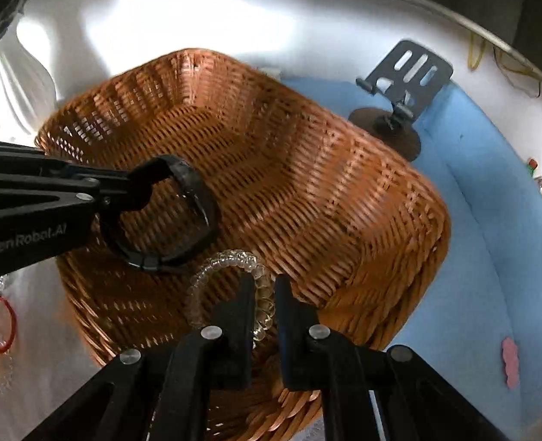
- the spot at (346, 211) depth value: 18.6 cm
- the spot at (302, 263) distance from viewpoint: 17.1 cm
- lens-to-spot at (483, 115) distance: 20.2 cm
